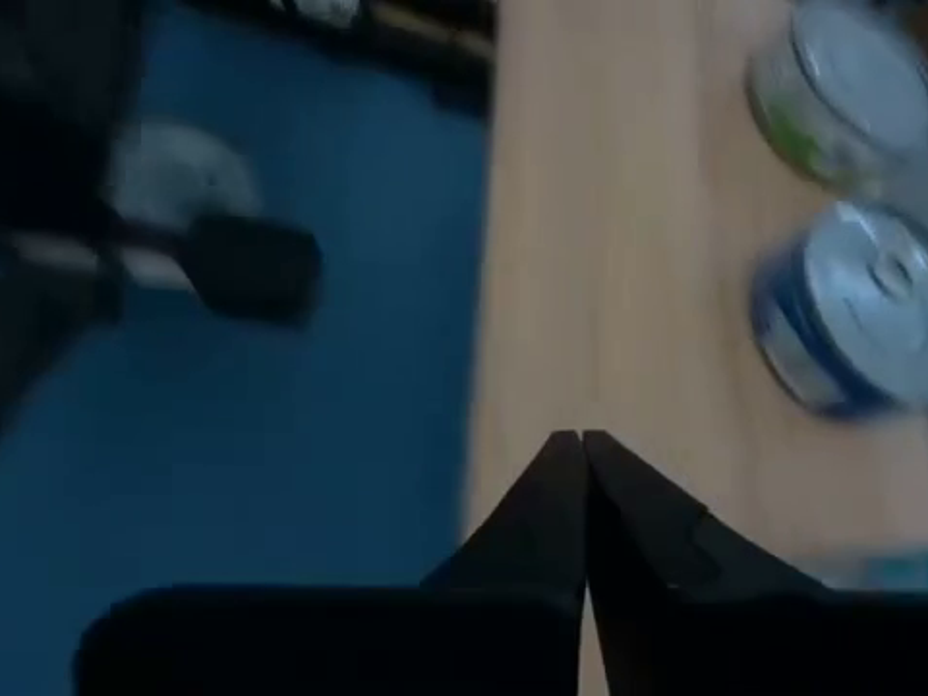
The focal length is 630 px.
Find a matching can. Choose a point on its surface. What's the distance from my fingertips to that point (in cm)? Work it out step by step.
Where the fingertips would meet: at (580, 459), depth ≈ 10.9 cm
Matching can: at (845, 93), depth ≈ 25.9 cm
Forward = object depth − fingertip depth = 25.9 − 10.9 = 15.0 cm
Right of the fingertips ≈ 12.5 cm
Down from the fingertips ≈ -12.6 cm
Straight-line distance = √(forward² + right² + down²) = √(15.0² + 12.5² + (-12.6)²) = 23.2 cm
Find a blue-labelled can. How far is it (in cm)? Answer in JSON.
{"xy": [867, 318], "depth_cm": 22.0}
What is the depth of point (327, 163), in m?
0.37
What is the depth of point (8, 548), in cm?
25.9
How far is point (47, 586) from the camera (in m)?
0.26
